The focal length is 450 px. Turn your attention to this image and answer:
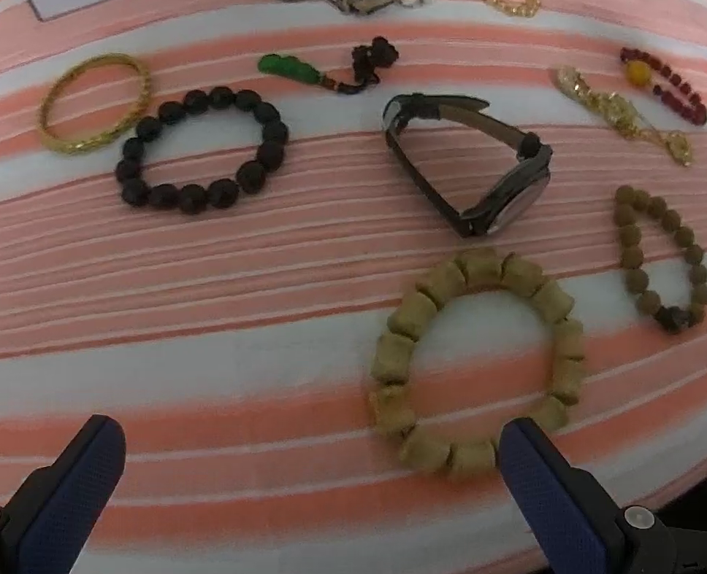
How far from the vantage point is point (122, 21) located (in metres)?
0.213

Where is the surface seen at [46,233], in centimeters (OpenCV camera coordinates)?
(-13.6, -2.5, 16.7)

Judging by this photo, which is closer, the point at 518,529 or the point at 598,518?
the point at 598,518

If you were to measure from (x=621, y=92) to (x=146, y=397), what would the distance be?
12.11 inches

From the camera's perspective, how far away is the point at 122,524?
5.28 inches

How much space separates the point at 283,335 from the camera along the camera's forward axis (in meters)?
0.164

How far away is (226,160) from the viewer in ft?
0.610

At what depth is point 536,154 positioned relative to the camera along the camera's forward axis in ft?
0.523

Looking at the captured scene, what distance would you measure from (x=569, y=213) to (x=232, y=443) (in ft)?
0.579

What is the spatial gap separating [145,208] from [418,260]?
0.380 feet

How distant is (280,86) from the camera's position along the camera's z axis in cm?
20.2

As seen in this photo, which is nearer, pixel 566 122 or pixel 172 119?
pixel 172 119

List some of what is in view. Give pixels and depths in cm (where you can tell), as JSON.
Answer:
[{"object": "black bead bracelet", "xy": [204, 152]}, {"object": "gold bangle", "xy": [94, 101]}, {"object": "brown seed bracelet", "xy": [664, 262]}, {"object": "tan wooden bead bracelet", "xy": [474, 364]}, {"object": "green pendant", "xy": [291, 68], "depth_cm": 20.3}, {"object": "black watch", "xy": [467, 160], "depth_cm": 19.7}]

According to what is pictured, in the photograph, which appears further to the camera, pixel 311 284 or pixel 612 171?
pixel 612 171

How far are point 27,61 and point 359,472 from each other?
0.294m

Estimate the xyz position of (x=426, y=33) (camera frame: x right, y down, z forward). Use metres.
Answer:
(0.044, -0.142, 0.224)

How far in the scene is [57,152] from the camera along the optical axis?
0.181 meters

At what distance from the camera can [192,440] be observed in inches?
5.83
